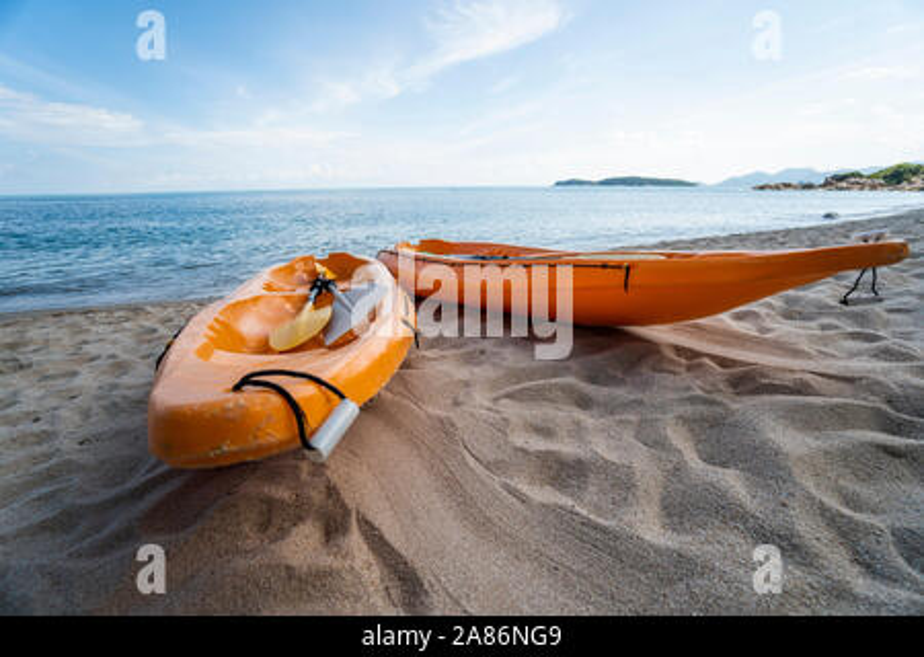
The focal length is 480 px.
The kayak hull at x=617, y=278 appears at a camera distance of 2.6 meters.
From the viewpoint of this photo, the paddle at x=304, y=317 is 2.5 meters away.
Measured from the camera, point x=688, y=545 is 1.5 meters away.
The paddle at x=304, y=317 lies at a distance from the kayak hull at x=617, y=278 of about 1.7 meters.
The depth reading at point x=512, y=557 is 1.5 meters.
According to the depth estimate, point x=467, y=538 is 1.6 meters from the camera.
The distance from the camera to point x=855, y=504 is 1.6 meters.
